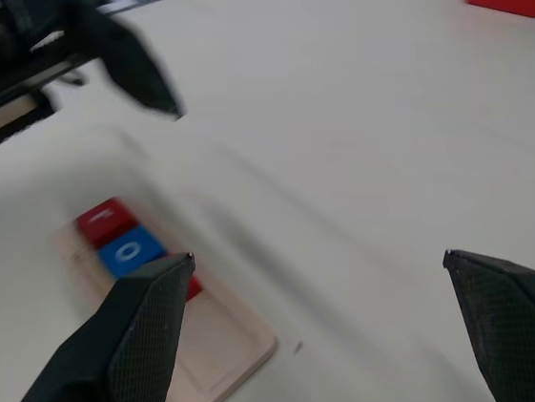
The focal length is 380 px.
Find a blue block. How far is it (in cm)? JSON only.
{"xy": [136, 247], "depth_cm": 22.0}
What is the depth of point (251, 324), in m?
0.20
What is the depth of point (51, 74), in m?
0.16
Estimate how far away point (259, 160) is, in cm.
29.7
